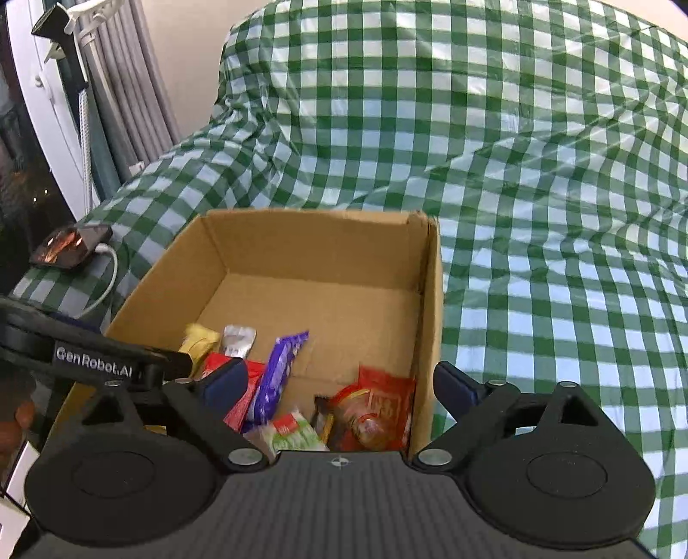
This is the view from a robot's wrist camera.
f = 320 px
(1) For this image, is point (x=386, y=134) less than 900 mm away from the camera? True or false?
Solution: true
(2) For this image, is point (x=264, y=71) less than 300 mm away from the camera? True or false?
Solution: false
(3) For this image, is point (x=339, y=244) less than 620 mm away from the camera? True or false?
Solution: true
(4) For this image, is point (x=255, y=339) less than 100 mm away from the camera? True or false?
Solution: false
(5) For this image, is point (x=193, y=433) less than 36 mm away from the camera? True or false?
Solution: false
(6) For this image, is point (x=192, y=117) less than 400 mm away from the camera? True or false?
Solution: false
